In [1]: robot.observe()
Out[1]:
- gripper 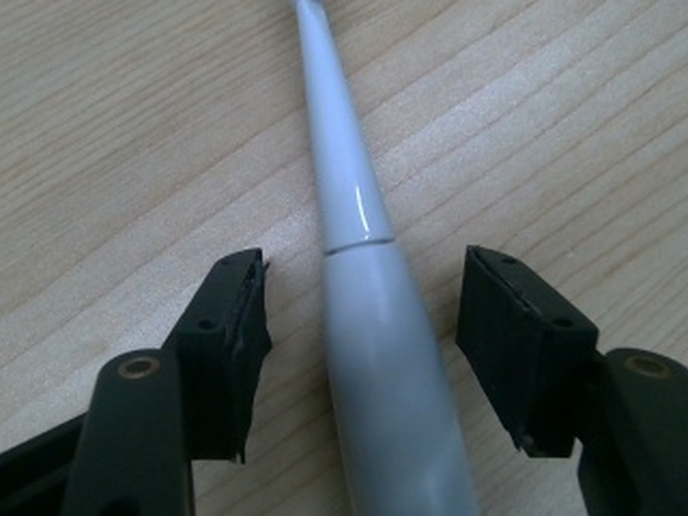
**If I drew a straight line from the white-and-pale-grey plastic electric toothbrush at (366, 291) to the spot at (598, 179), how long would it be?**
Roughly 66 mm.

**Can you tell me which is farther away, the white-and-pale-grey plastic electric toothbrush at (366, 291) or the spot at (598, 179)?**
The spot at (598, 179).

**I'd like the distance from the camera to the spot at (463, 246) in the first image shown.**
Roughly 114 mm.

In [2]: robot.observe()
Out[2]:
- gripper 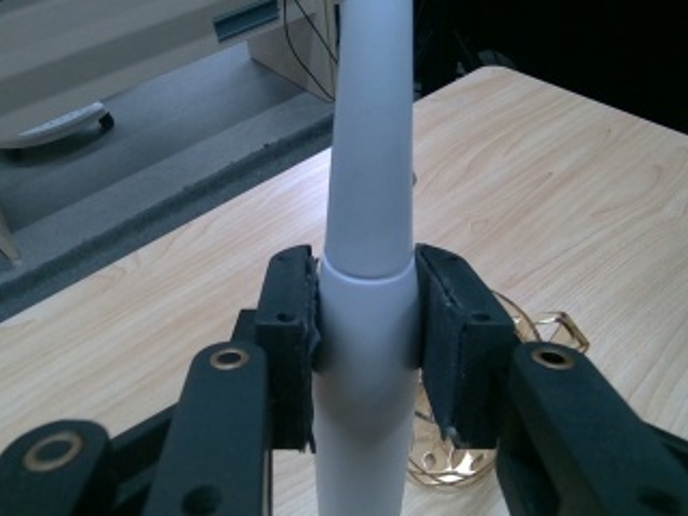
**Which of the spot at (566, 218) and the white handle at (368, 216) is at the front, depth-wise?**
The white handle at (368, 216).

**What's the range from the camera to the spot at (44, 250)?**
Roughly 1301 mm.

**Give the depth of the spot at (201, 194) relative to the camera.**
Roughly 1441 mm.

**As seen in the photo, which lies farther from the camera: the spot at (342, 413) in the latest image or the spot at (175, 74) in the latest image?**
The spot at (175, 74) in the latest image.

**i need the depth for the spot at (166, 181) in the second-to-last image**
Roughly 114 mm.

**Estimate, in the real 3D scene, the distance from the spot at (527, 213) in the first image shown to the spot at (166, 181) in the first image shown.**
Roughly 89 mm.

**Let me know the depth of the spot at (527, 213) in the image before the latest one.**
Roughly 115 mm.

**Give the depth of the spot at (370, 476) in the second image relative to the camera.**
Roughly 114 mm.

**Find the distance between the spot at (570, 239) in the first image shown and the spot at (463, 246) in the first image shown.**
Roughly 26 mm.

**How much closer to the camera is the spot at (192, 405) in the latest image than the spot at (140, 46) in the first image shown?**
57 mm.

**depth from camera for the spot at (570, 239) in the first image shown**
Roughly 115 mm.

